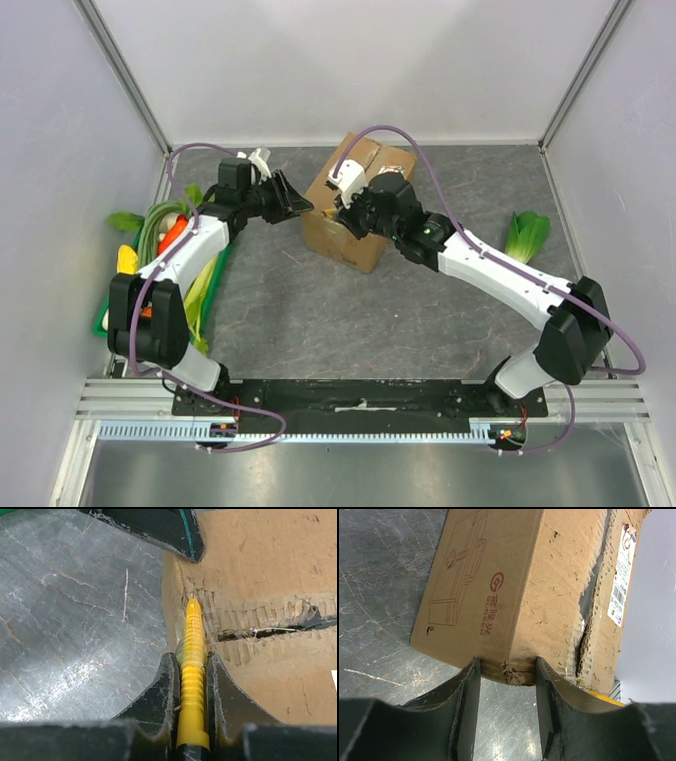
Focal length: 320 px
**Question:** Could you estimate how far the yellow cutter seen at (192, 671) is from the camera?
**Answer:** ~11.9 cm

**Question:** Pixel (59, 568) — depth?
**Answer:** ~40.4 cm

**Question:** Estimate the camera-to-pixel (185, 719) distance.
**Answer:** ~9.6 cm

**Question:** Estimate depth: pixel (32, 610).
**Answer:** ~39.1 cm

